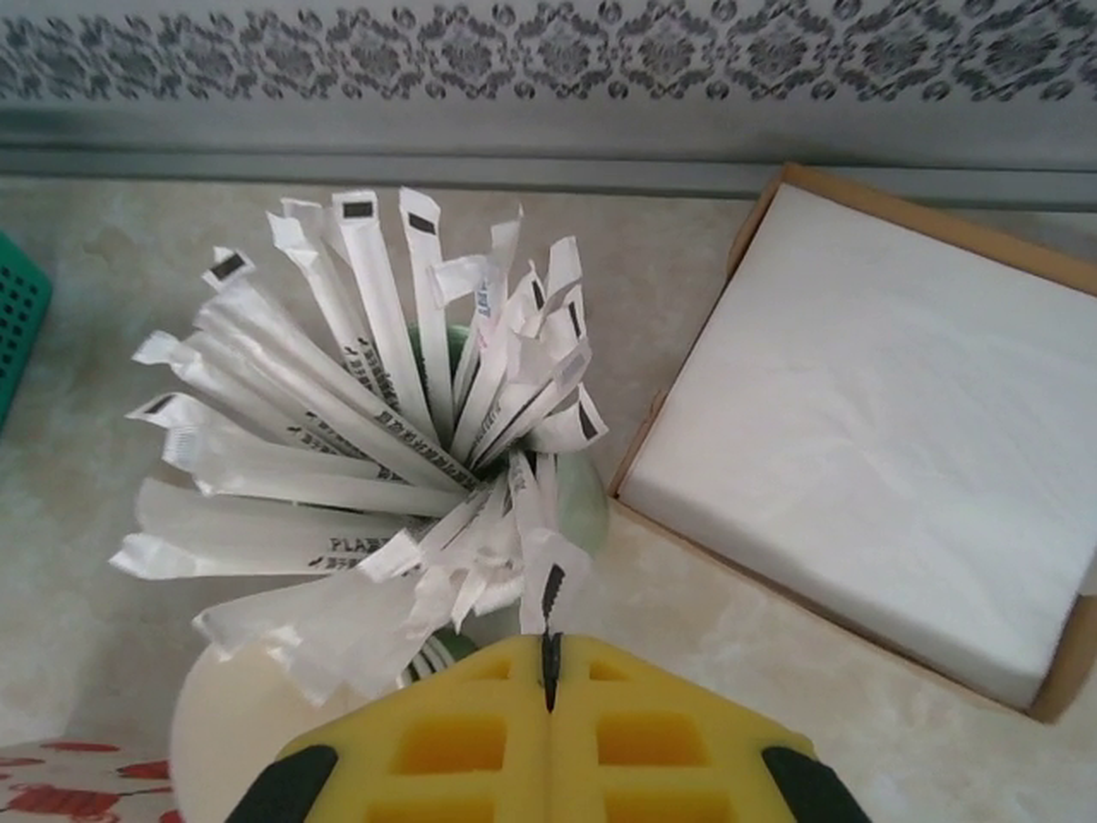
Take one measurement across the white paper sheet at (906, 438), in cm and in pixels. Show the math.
Physical span ~ 19.4 cm
Opposite edges: (821, 602), (998, 265)
Span in pixels = sqrt((998 - 821)**2 + (602 - 265)**2) = 381 px
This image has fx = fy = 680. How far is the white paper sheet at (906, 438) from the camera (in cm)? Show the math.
Distance from the camera = focal length * physical span / span in pixels = 680 * 19.4 / 381 = 34.6 cm
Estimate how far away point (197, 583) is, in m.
0.41
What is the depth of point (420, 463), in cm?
27.2
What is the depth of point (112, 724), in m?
0.40
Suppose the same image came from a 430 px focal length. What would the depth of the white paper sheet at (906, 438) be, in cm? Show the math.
Distance from the camera = focal length * physical span / span in pixels = 430 * 19.4 / 381 = 21.9 cm
